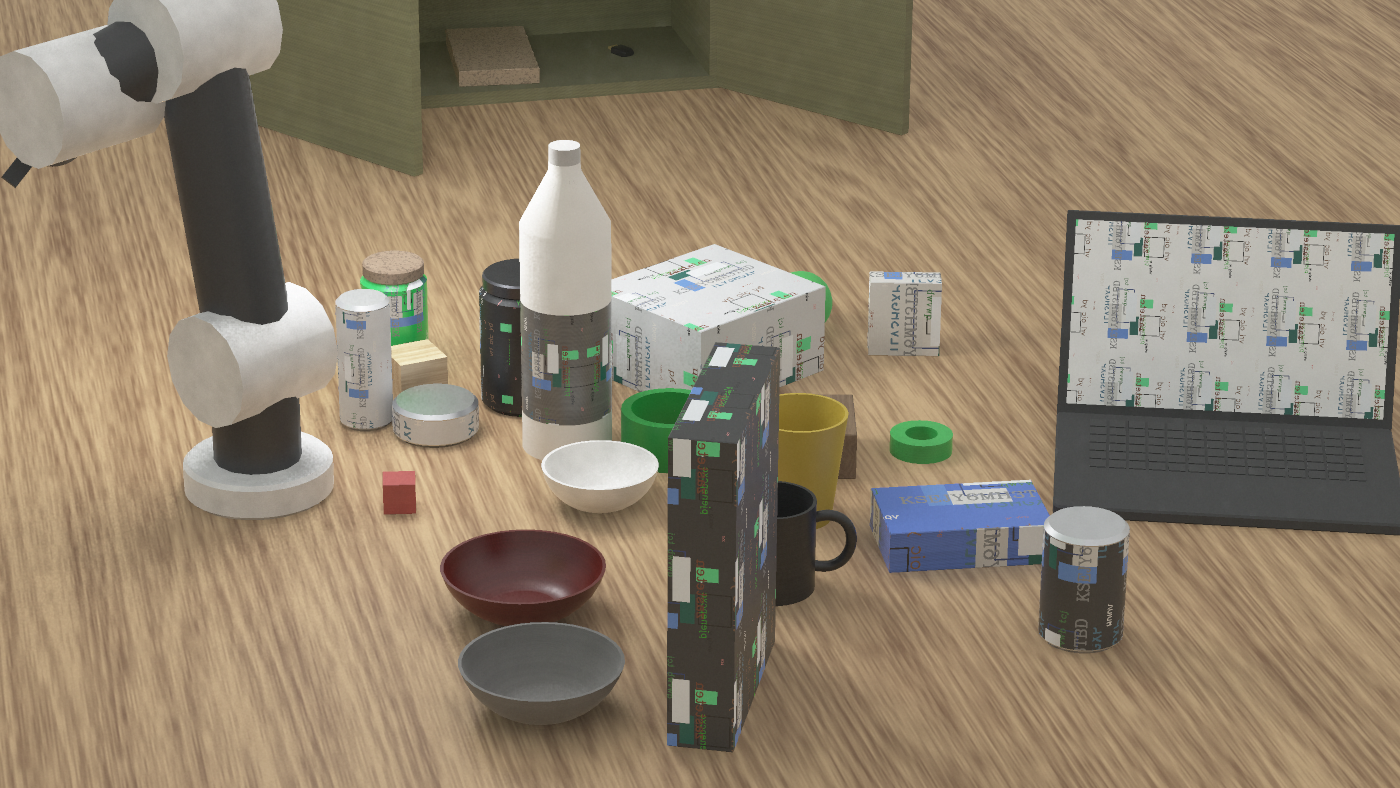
- Which of the can at <364, 359> or the point at <284, 61> is the shorter distance from the camera?
- the can at <364, 359>
- Which of the laptop at <1229, 371> or the point at <661, 181> is the shorter distance from the camera?
- the laptop at <1229, 371>
- Estimate depth: the box at <904, 313>.
- 3.53 m
- What is the depth value of the bowl at <600, 474>?
- 3.25 m
- Estimate the distance that separates the box at <904, 313> and the laptop at <1229, 371>.
- 0.36 m
- Say whether the point at <1210, 385> is located less than 5 m from the camera that shot this.
- yep
- camera to the point at <560, 533> distance pls
- 3.06 m
- Does the point at <1231, 292> lie beyond 1.4 m of the camera?
- yep
